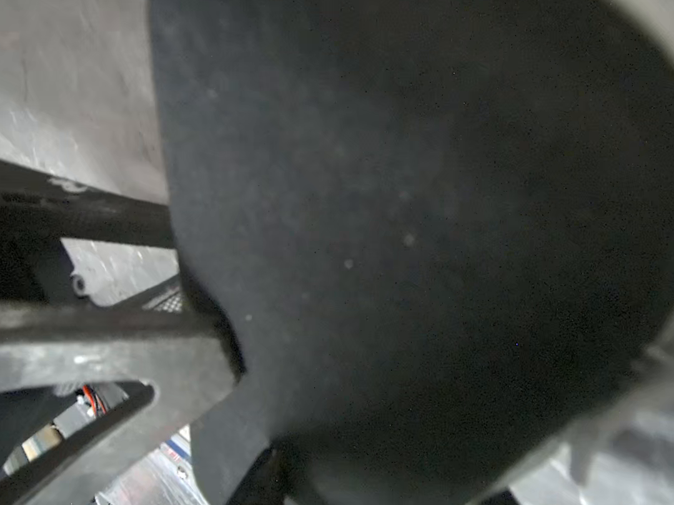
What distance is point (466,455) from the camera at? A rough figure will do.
Close to 3in.
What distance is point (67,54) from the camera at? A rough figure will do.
Close to 6in.
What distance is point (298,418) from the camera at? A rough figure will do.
Close to 4in.
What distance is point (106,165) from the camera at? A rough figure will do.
Close to 7in.
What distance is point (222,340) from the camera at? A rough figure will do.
Close to 4in.
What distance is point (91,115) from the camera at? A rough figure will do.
Close to 6in.
